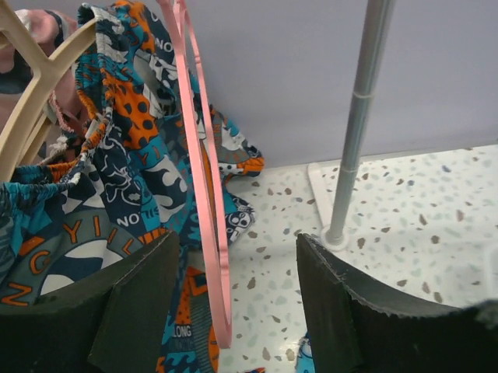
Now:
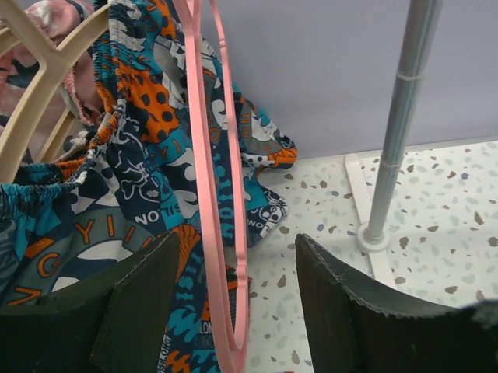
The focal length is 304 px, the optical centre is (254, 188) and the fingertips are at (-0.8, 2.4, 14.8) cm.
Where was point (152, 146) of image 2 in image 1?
[133, 152]
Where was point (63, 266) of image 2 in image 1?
[52, 263]
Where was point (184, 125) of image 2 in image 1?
[162, 133]
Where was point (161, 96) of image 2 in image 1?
[142, 106]
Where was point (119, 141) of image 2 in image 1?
[105, 146]
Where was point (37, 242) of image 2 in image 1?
[29, 240]
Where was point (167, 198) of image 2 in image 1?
[148, 201]
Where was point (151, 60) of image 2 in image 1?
[133, 71]
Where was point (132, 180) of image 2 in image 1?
[116, 184]
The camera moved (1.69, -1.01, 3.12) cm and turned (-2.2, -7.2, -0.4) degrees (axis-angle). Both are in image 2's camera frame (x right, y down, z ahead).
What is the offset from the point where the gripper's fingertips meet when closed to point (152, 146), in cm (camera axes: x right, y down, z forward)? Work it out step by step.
Same point in image 1: (133, 152)
Lens distortion: small
Without the rotation = (133, 152) rotated by (2.2, 7.2, 0.4) degrees = (175, 141)
Shift in x = 175 - 152 = 23 px
Pixels from centre = 175 - 254 = -79 px
Depth = (focal length * move right - pixels from centre * move ahead) / shift = (304 * 1.69 - (-79) * 3.12) / 23 = (513.76 - (-246.48)) / 23 = 760.24 / 23 = 33.1 cm
Right of the camera = (x - centre x) * depth / focal length = (152 - 254) * 33.1 / 304 = -11.1 cm
Down from the camera = (y - centre y) * depth / focal length = (146 - 188) * 33.1 / 304 = -4.6 cm
Offset = (right, down, depth) - fingertips = (-11.1, -4.6, 33.1) - (-0.8, 2.4, 14.8) = (-10.3, -7.0, 18.3) cm
Would the fingertips close on that exact spot? no
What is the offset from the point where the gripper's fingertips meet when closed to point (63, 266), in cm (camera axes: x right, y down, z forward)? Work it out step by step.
Same point in image 1: (52, 263)
Lens distortion: small
Without the rotation = (52, 263) rotated by (2.2, 7.2, 0.4) degrees = (104, 245)
Shift in x = 104 - 63 = 41 px
Pixels from centre = 104 - 254 = -150 px
Depth = (focal length * move right - pixels from centre * move ahead) / shift = (304 * 1.69 - (-150) * 3.12) / 41 = (513.76 - (-468)) / 41 = 981.76 / 41 = 23.9 cm
Right of the camera = (x - centre x) * depth / focal length = (63 - 254) * 23.9 / 304 = -15.0 cm
Down from the camera = (y - centre y) * depth / focal length = (266 - 188) * 23.9 / 304 = 6.1 cm
Offset = (right, down, depth) - fingertips = (-15.0, 6.1, 23.9) - (-0.8, 2.4, 14.8) = (-14.2, 3.7, 9.1) cm
Would the fingertips close on that exact spot? no
